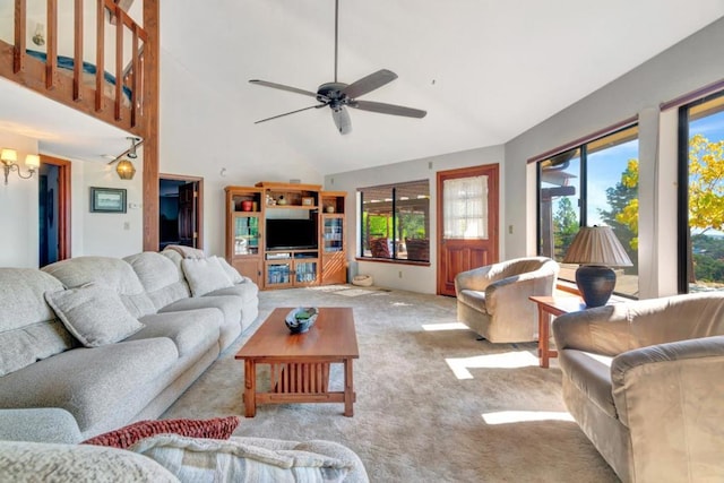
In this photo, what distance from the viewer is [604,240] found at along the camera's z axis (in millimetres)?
2182

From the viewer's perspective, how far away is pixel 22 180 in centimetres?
363

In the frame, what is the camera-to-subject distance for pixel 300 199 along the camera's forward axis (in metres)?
6.72

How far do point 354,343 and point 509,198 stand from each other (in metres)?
3.60

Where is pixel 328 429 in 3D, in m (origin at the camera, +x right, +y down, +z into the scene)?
(-0.19, 1.07, 1.84)

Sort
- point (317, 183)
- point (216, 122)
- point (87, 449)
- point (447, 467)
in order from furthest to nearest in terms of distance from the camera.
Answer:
point (317, 183), point (216, 122), point (447, 467), point (87, 449)

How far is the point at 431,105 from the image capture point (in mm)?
4414

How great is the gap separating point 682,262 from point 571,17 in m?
1.95

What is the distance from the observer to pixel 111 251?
4.94 metres

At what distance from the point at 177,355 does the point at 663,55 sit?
3.82m

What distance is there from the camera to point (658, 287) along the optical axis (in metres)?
2.31

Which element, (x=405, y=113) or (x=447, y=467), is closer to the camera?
(x=447, y=467)

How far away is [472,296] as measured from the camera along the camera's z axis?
334cm

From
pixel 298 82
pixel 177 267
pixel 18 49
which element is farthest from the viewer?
pixel 298 82

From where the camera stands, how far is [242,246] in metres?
6.11

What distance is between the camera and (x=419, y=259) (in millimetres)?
5969

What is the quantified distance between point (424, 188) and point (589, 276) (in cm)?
386

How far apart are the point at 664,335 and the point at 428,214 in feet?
13.8

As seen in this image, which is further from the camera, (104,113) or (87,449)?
(104,113)

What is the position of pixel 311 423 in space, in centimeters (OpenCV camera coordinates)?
(-29, 107, 190)

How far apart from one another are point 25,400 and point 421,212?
5356mm

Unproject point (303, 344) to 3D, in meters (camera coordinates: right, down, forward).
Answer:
(-0.38, 0.67, 2.11)
